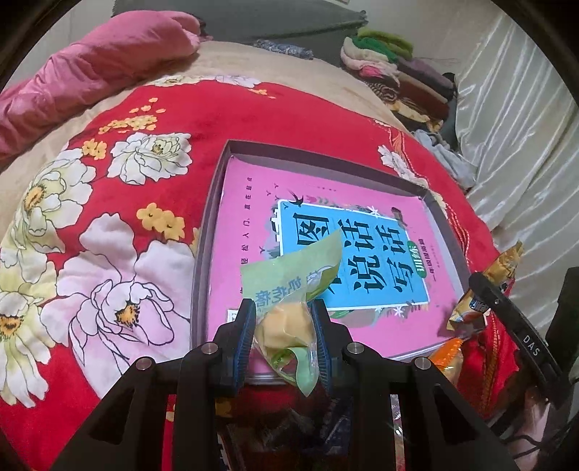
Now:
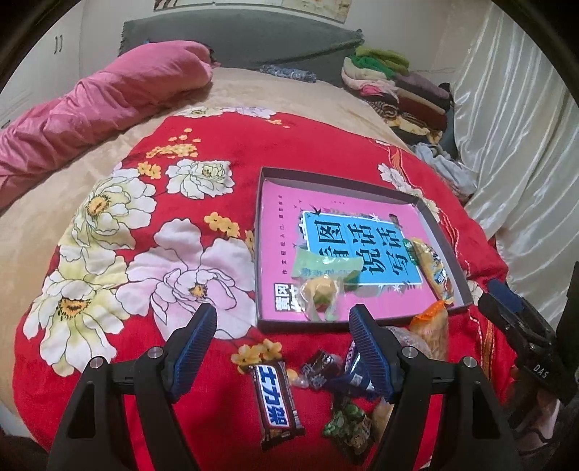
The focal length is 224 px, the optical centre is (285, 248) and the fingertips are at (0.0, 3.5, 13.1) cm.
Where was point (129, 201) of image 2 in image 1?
[64, 191]
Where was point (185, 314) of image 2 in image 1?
[106, 355]
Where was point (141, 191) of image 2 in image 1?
[79, 176]
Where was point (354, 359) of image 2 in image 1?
[333, 425]
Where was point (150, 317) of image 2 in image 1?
[71, 350]
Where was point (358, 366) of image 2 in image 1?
[337, 434]
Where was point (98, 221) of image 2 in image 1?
[31, 218]
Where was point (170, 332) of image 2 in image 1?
[90, 376]
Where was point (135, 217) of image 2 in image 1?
[66, 212]
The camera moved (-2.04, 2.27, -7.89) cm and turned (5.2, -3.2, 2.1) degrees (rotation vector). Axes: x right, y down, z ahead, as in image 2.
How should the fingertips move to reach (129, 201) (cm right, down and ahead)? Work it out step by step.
In image 1: (64, 191)
Lens distortion: too large to triangulate
Depth ≈ 23.3 cm
Right of the camera ≈ -20.0 cm
Down from the camera ≈ -6.0 cm
Offset = (right, down, depth) - fingertips = (-20.0, -6.0, 23.3) - (0.0, 3.5, 13.1) = (-20.0, -9.5, 10.2) cm
Between the fingers? no
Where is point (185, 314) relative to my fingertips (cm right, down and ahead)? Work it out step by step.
In image 1: (106, 355)
Lens distortion: too large to triangulate
Depth ≈ 17.4 cm
Right of the camera ≈ -8.6 cm
Down from the camera ≈ 5.7 cm
Offset = (right, down, depth) - fingertips = (-8.6, 5.7, 17.4) - (0.0, 3.5, 13.1) = (-8.6, 2.2, 4.3) cm
Between the fingers? no
